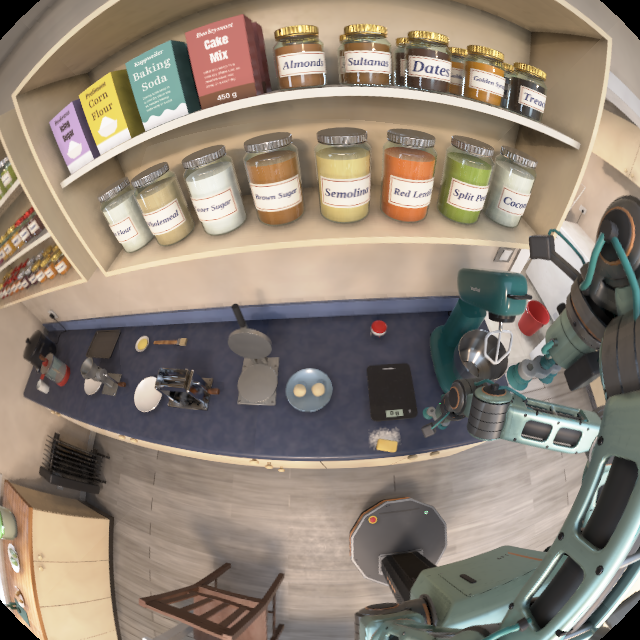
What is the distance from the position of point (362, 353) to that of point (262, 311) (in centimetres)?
46.0

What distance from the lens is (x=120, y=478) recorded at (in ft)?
4.62

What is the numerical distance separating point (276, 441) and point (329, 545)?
1.09 metres

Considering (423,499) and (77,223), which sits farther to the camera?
(423,499)

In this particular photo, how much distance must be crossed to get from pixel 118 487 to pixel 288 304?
2.18m

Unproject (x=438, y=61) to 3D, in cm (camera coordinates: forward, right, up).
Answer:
(22.9, 19.2, 41.9)

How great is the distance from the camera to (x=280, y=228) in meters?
0.52

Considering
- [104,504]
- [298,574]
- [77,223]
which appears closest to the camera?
[77,223]

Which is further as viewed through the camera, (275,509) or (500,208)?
(275,509)

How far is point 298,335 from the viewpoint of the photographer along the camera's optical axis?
1.07 m

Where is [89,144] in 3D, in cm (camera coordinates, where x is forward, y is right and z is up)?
(29.3, -49.5, 37.7)

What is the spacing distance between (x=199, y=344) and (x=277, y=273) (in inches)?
20.04

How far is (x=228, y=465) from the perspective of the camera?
1.54 metres

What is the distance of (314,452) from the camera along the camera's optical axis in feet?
2.57

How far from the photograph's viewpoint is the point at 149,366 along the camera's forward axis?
102.8 cm

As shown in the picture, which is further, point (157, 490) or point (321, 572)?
point (157, 490)

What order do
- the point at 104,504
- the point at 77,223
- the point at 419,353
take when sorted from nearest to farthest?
1. the point at 77,223
2. the point at 419,353
3. the point at 104,504

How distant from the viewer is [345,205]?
18.65 inches

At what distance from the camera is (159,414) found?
2.900 ft

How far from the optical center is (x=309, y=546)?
3.869 feet

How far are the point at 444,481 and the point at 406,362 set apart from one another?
3.681 feet

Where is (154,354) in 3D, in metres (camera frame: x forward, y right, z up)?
(1.068, -0.810, -0.169)

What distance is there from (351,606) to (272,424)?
58.59 inches
